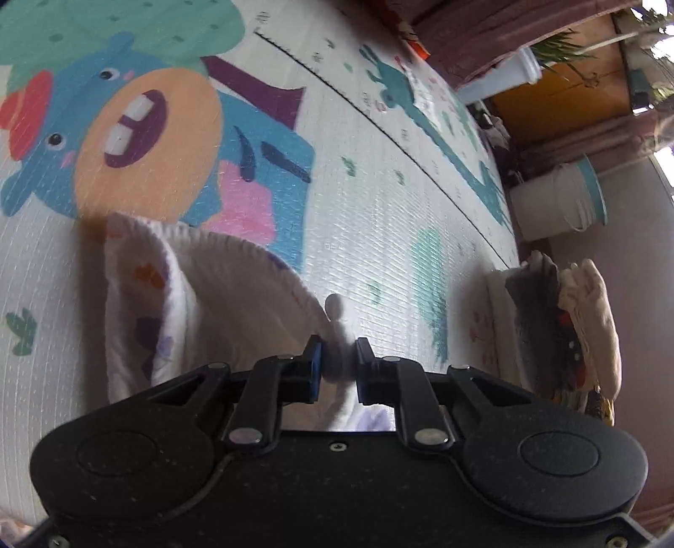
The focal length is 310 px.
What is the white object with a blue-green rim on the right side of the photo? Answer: It is a bucket.
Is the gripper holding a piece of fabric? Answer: Yes, the gripper is pinching a piece of fabric.
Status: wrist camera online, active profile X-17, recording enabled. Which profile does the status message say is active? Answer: The active profile is X-17.
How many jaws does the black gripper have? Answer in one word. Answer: Two
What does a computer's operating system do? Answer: It manages the computer's hardware and lets other programs run.
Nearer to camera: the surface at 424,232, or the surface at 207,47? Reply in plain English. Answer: Checking the surface at 424,232 against the surface at 207,47, the one with less depth is the surface at 207,47.
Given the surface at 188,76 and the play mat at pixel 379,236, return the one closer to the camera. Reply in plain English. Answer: Looking at the surface at 188,76 and the play mat at pixel 379,236, the camera sits closer to the surface at 188,76.
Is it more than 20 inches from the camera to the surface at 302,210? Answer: No.
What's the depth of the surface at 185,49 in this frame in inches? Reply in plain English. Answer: The z-distance from the camera to the surface at 185,49 is 8.1 inches.
